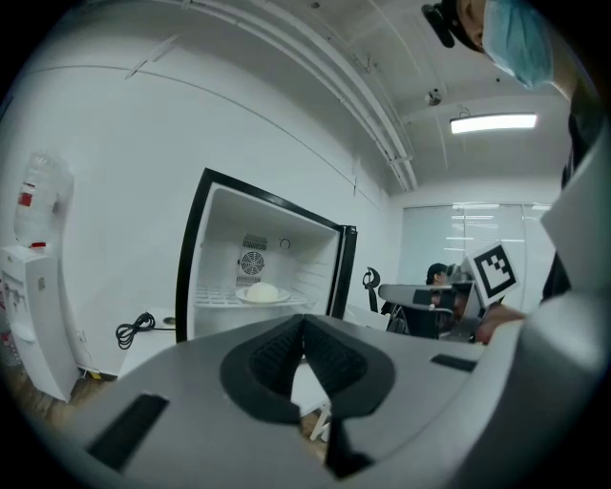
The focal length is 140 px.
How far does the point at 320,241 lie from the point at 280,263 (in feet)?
0.596

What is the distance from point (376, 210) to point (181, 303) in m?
2.448

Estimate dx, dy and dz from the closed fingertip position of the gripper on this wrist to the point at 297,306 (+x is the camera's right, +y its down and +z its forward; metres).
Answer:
(-0.035, 0.181, 0.407)

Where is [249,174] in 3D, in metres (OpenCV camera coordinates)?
(-0.366, -0.465, 0.875)

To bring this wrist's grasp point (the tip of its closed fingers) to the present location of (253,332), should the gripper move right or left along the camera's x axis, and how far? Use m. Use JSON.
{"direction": "left", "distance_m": 0.038}

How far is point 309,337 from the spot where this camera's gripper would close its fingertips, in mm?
22

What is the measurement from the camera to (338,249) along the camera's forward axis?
1.479 feet

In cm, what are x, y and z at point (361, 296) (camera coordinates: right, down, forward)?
(76.2, 70.9, 180.0)

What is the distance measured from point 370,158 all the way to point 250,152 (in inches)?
83.16

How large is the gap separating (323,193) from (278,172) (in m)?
0.492

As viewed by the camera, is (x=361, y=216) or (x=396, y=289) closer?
(x=396, y=289)

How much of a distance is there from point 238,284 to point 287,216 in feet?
0.959

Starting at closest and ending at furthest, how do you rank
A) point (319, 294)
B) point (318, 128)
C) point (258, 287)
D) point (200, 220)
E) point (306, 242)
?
point (200, 220), point (258, 287), point (319, 294), point (306, 242), point (318, 128)

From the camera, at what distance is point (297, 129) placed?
3.713 ft

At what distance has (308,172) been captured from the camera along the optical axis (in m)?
1.216

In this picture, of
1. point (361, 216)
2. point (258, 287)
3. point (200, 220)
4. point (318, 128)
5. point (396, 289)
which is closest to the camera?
point (396, 289)

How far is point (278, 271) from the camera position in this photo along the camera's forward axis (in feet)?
1.808

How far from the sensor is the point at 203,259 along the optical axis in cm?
38.1

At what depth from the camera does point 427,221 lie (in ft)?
6.550

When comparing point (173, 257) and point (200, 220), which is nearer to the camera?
point (200, 220)

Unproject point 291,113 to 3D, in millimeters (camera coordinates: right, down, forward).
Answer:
(-122, -1235, 1084)

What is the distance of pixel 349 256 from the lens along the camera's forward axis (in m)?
0.436

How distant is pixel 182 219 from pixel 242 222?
0.483 m

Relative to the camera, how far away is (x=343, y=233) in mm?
452

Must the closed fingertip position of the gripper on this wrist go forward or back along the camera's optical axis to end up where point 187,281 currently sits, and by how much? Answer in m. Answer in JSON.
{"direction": "forward", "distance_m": 0.092}

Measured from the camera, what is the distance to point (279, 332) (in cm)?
7.9
